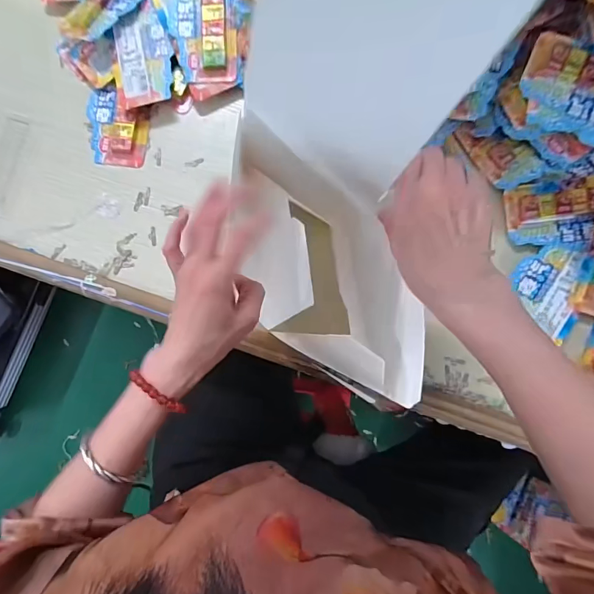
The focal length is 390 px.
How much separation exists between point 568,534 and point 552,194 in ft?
1.13

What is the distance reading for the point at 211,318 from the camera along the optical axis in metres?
0.29

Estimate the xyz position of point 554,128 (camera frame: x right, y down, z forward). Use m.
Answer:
(0.253, -0.165, 0.453)

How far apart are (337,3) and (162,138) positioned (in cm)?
24.8

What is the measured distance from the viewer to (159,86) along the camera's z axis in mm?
469

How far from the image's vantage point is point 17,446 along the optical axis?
3.220ft

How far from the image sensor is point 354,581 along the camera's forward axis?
0.22 meters

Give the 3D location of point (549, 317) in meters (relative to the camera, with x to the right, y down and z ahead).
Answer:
(0.266, 0.027, 0.462)

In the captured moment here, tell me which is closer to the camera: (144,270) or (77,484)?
(77,484)

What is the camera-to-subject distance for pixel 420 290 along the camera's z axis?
12.69 inches

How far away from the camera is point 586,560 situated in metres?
0.27

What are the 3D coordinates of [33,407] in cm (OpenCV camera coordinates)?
(-74.6, 31.1, 98.1)

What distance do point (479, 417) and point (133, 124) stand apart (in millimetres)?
520

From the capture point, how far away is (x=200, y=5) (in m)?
0.48

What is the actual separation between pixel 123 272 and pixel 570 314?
0.50 m

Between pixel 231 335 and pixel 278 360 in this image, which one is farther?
pixel 278 360

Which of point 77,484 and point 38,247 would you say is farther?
point 38,247

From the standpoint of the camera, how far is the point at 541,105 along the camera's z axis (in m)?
0.45

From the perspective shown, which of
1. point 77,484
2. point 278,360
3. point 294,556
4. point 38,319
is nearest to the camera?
point 294,556

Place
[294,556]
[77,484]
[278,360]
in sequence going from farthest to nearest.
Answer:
[278,360]
[77,484]
[294,556]

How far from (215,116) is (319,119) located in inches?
6.92

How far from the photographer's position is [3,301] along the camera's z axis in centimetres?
94.6

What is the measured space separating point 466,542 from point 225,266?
0.50m
